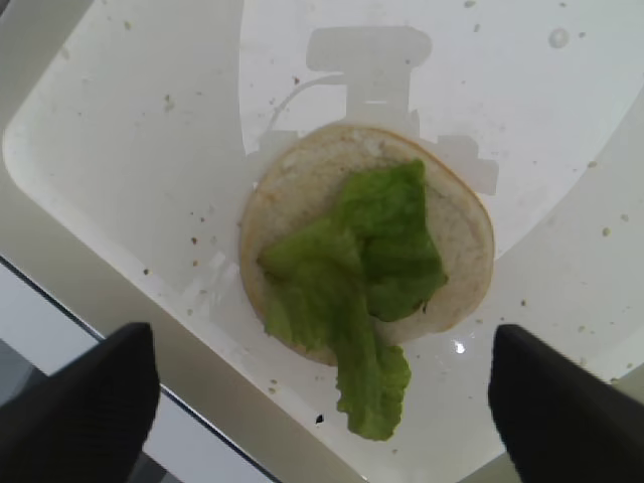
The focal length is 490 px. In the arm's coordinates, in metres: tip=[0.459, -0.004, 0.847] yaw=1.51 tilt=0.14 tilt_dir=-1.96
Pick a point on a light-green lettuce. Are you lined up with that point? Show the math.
Light-green lettuce: at (351, 262)
Spot straight below the gripper: (339, 289)
Gap right in the picture ≈ 0.003 m
Gap up in the picture ≈ 0.009 m
Picture right, in the arm's axes = (cos(yaw), sin(yaw)) = (cos(1.51), sin(1.51)) = (0.061, 0.998)
Picture up, in the arm's axes = (-sin(yaw), cos(yaw)) = (-0.998, 0.061)
Move = gap right · picture right + gap up · picture up = 0.003 · (0.061, 0.998) + 0.009 · (-0.998, 0.061) = (-0.009, 0.004) m
Target = tip + move = (0.459, -0.004) + (-0.009, 0.004) = (0.450, 0.000) m
Distance to move = √((-0.009)² + 0.004²) = 0.010 m
Lined up (within 0.02 m)? 0.010 < 0.02, so yes
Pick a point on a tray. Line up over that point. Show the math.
Tray: at (142, 131)
Spot straight below the gripper: (339, 289)
Gap right in the picture ≈ -0.076 m
Gap up in the picture ≈ 0.044 m
Picture right, in the arm's axes = (cos(yaw), sin(yaw)) = (cos(1.51), sin(1.51)) = (0.061, 0.998)
Picture up, in the arm's axes = (-sin(yaw), cos(yaw)) = (-0.998, 0.061)
Move = gap right · picture right + gap up · picture up = -0.076 · (0.061, 0.998) + 0.044 · (-0.998, 0.061) = (-0.049, -0.073) m
Target = tip + move = (0.459, -0.004) + (-0.049, -0.073) = (0.410, -0.077) m
Distance to move = √((-0.049)² + (-0.073)²) = 0.088 m
Lined up before the move (within 0.02 m)? 0.088 ≥ 0.02, so no
